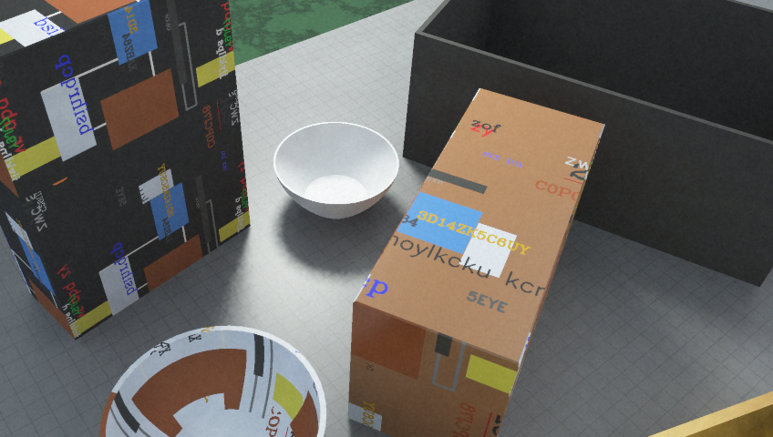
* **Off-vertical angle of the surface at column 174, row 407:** 35°
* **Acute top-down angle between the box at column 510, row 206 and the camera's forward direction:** 20°
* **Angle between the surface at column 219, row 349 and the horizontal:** 81°
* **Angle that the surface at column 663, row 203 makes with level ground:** 90°
